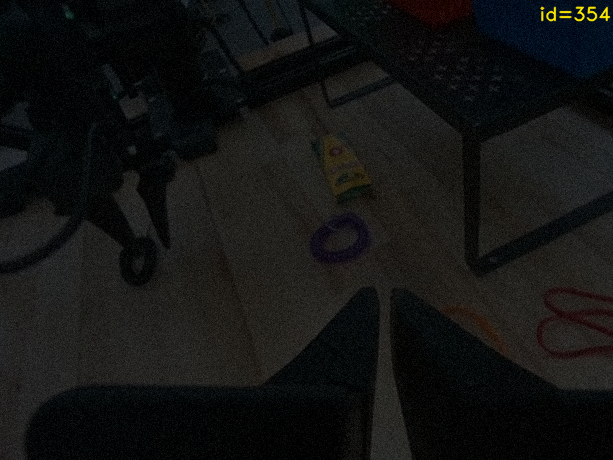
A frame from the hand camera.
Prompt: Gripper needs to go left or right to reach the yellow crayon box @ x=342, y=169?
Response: Left.

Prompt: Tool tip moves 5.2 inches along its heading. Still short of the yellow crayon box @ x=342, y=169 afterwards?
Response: Yes.

